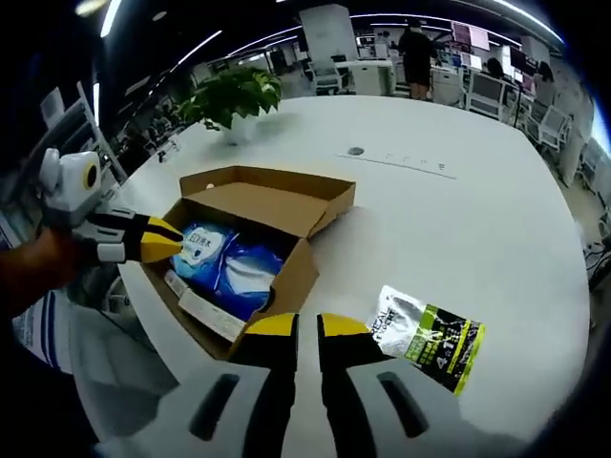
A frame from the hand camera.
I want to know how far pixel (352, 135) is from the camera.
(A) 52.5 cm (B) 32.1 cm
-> (A) 52.5 cm
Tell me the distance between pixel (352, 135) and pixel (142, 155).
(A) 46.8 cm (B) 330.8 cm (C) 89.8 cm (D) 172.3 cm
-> (B) 330.8 cm
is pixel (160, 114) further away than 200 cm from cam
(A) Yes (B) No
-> (A) Yes
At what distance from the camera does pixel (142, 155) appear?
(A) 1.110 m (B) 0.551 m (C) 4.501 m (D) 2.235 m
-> (D) 2.235 m
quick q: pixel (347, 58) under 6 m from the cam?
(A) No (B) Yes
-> (B) Yes
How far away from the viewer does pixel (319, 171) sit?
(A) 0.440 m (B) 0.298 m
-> (A) 0.440 m
